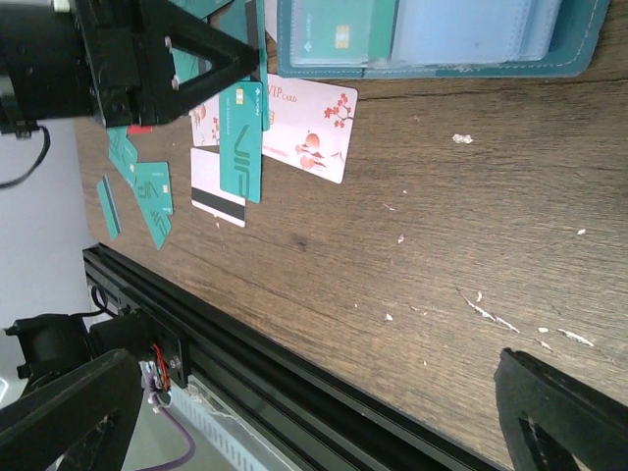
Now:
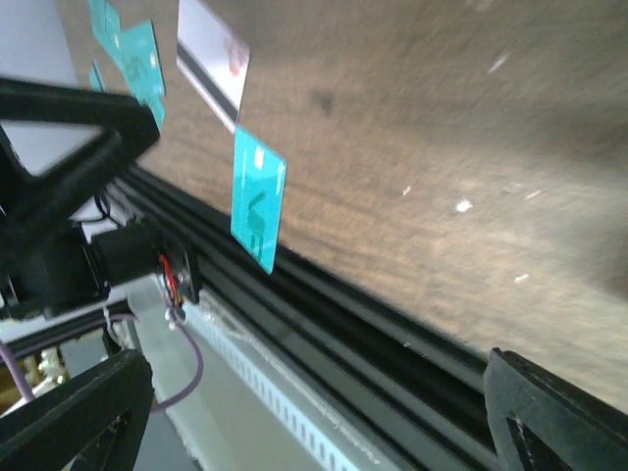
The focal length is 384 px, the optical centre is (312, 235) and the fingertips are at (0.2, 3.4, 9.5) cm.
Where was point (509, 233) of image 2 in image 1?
[417, 334]
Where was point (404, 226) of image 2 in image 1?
[355, 328]
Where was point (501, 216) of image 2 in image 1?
[411, 324]
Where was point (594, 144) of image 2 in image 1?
[451, 288]
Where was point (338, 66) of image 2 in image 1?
[310, 223]
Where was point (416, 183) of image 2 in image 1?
[361, 302]
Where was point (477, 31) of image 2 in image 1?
[389, 220]
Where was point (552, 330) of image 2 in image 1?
[445, 396]
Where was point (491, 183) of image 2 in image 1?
[403, 305]
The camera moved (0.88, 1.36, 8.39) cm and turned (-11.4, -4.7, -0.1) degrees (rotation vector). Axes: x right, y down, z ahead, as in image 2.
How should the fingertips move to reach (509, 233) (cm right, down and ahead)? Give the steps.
Match in image 1: (417, 334)
Lens distortion: small
Without the rotation = (417, 334) rotated by (11.4, 4.7, 0.1) degrees = (448, 257)
Disparity in x = 448 - 509 = -61 px
Pixels from centre = 448 - 312 = 136 px
Depth = (focal length * move right - pixels from centre * move ahead) / disparity = (384 * 0.88 - 136 * 8.39) / (-61) = (337.92 - 1141.04) / (-61) = -803.12 / (-61) = 13.2 cm
Right of the camera = (x - centre x) * depth / focal length = (509 - 312) * 13.2 / 384 = 6.8 cm
Down from the camera = (y - centre y) * depth / focal length = (233 - 235) * 13.2 / 384 = -0.1 cm
Offset = (right, down, depth) - fingertips = (6.8, -0.1, 13.2) - (0.2, 3.4, 9.5) = (6.6, -3.5, 3.7) cm
Is that point where the fingertips would close? no
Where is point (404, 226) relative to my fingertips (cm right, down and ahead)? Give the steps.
Match in image 1: (355, 328)
Lens distortion: small
Without the rotation = (355, 328) rotated by (11.4, 4.7, 0.1) degrees = (386, 251)
Disparity in y = 251 - 226 = 25 px
Pixels from centre = 251 - 235 = 16 px
Depth = (focal length * move down - pixels from centre * move ahead) / disparity = (384 * 1.36 - 16 * 8.39) / 25 = (522.24 - 134.24) / 25 = 388 / 25 = 15.5 cm
Right of the camera = (x - centre x) * depth / focal length = (404 - 312) * 15.5 / 384 = 3.7 cm
Down from the camera = (y - centre y) * depth / focal length = (226 - 235) * 15.5 / 384 = -0.4 cm
Offset = (right, down, depth) - fingertips = (3.7, -0.4, 15.5) - (0.2, 3.4, 9.5) = (3.5, -3.8, 6.0) cm
Is that point where the fingertips would close? no
